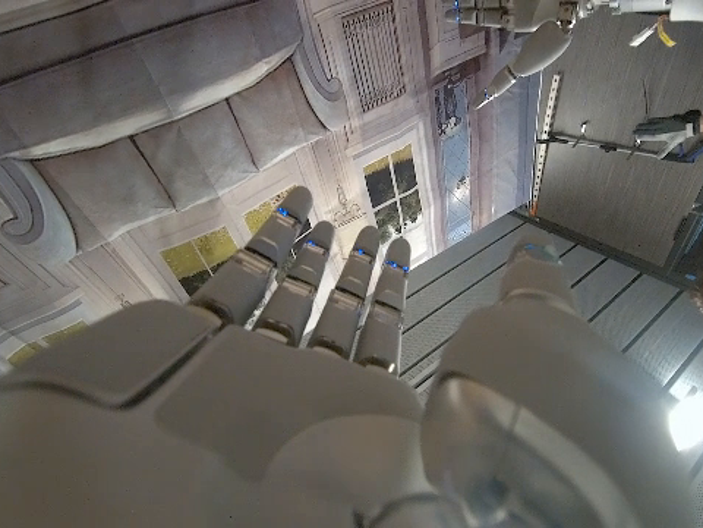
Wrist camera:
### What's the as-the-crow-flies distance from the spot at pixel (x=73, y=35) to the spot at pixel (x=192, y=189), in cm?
26.0 cm

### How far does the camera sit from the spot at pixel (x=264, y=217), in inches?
31.2 in

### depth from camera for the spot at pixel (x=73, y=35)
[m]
0.556 m

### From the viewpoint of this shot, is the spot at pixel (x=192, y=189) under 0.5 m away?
no

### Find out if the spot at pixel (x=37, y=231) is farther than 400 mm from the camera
yes

